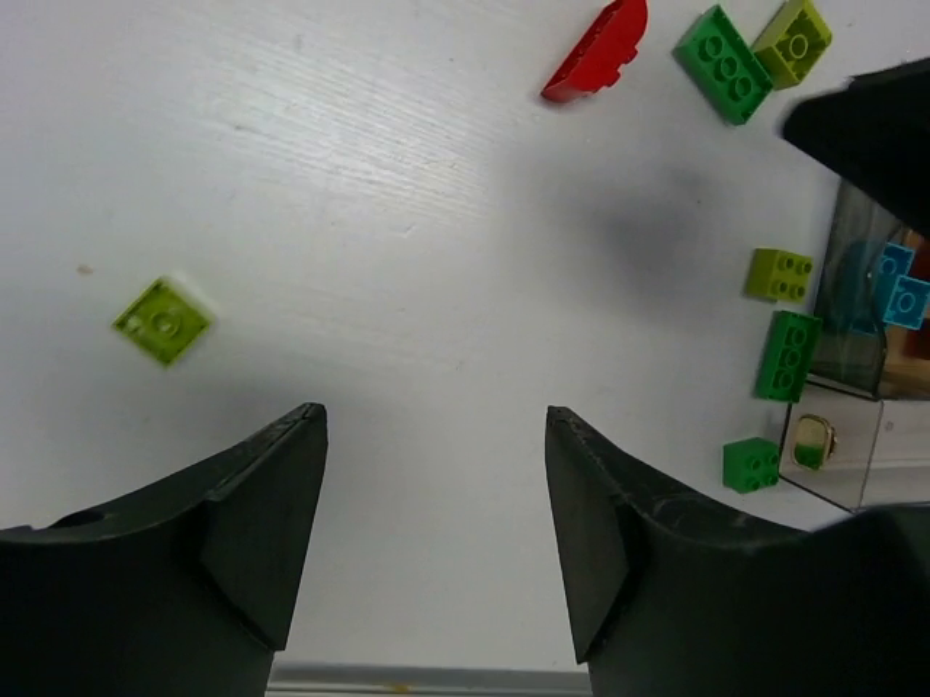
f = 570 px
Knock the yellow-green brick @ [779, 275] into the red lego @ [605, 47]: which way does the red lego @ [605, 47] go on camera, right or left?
Left
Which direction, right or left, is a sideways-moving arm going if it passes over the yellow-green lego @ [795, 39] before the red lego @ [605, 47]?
Left
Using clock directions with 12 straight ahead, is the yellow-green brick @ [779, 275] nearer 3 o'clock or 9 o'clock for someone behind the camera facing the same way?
3 o'clock
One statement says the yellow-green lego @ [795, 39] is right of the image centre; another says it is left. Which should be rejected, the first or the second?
The second
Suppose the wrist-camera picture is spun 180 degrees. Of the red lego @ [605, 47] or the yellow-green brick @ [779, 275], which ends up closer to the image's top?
The yellow-green brick
